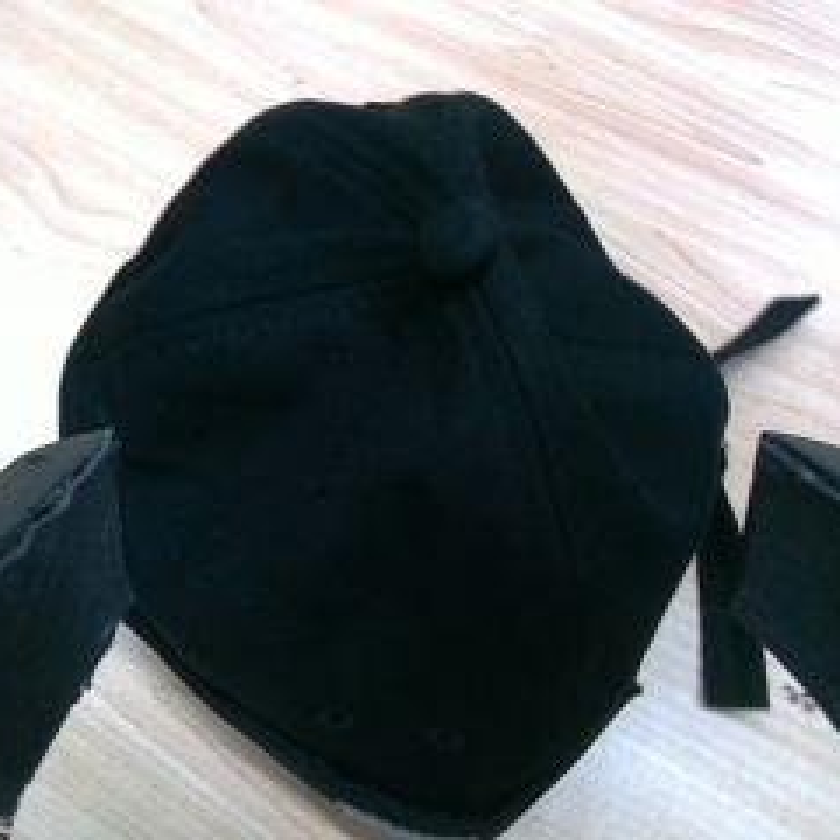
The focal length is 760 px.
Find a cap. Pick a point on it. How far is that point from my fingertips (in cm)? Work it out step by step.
Where the fingertips would meet: pixel (426, 463), depth ~ 11.2 cm
Cap: pixel (397, 404), depth ~ 15.1 cm
Ahead = object depth - fingertip depth = 15.1 - 11.2 = 3.9 cm
Right of the fingertips ~ -0.3 cm
Down from the fingertips ~ -0.9 cm
Total distance = sqrt(ahead**2 + right**2 + down**2) = sqrt(3.9**2 + (-0.3)**2 + (-0.9)**2) = 4.0 cm
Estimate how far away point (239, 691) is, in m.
0.169
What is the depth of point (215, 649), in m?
0.167
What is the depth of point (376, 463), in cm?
15.2
